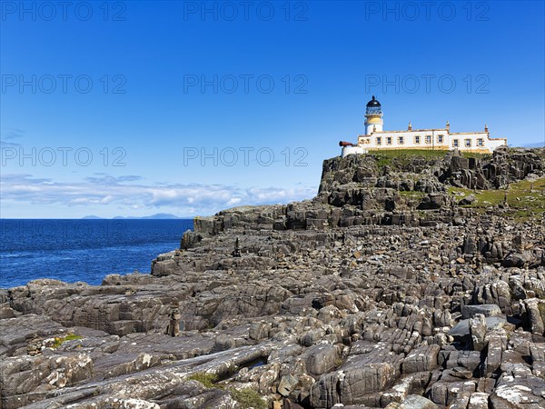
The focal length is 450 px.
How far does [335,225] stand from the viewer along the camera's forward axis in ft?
224

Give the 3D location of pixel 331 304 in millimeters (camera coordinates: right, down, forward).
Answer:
(3936, 6683, 30172)

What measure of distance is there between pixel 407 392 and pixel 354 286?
1876 centimetres

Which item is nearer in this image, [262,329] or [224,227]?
[262,329]

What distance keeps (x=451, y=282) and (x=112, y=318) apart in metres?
25.4

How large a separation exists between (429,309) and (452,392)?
1048 centimetres

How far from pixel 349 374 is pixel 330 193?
210ft

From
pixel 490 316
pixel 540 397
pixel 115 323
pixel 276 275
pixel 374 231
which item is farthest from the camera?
pixel 374 231

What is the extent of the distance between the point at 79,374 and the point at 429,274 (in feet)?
97.5

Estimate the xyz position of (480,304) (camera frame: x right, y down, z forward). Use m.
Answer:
(11.71, 5.59, 25.23)

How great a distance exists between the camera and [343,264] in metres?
46.4

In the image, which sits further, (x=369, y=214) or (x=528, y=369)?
(x=369, y=214)

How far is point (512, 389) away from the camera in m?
13.4

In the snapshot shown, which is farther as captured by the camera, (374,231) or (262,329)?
(374,231)

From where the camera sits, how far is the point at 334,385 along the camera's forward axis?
53.7 feet

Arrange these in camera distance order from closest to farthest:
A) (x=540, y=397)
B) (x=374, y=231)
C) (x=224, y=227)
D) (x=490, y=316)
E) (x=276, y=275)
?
(x=540, y=397)
(x=490, y=316)
(x=276, y=275)
(x=374, y=231)
(x=224, y=227)

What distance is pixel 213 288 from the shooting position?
1513 inches

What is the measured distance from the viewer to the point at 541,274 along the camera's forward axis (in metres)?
30.2

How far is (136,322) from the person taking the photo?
32.2 meters

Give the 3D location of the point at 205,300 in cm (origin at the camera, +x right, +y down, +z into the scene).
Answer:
(-508, 730, 3419)

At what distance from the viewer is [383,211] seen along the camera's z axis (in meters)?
69.1

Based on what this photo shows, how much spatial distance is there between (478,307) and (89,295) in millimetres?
28006

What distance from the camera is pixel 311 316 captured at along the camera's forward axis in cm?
2778
